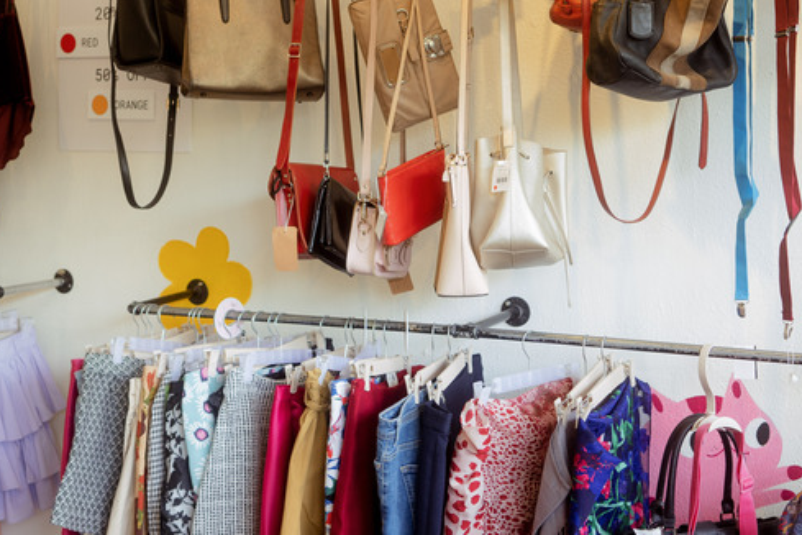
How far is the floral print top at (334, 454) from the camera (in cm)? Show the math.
Edges: (336, 378), (329, 534)
Real span ≈ 30.9 cm
Span in pixels = √((336 − 329)² + (534 − 378)²) = 156 px
Focal length ≈ 1040 px
Depth = focal length × real span ÷ span in pixels = 1040 × 30.9 ÷ 156 = 206.0 cm
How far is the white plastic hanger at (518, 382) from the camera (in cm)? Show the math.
Edges: (475, 393), (573, 372)
Real span ≈ 20.3 cm
Span in pixels = √((573 − 475)² + (393 − 372)²) = 100 px
Depth = focal length × real span ÷ span in pixels = 1040 × 20.3 ÷ 100 = 211.1 cm
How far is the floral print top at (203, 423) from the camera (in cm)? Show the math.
Edges: (214, 374), (197, 491)
Real span ≈ 25.2 cm
Span in pixels = √((214 − 197)² + (491 − 374)²) = 118 px
Depth = focal length × real span ÷ span in pixels = 1040 × 25.2 ÷ 118 = 222.1 cm
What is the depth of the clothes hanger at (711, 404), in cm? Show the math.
Edges: (709, 345), (706, 432)
Real span ≈ 15.8 cm
Span in pixels = √((709 − 706)² + (432 − 345)²) = 87 px
Depth = focal length × real span ÷ span in pixels = 1040 × 15.8 ÷ 87 = 188.9 cm
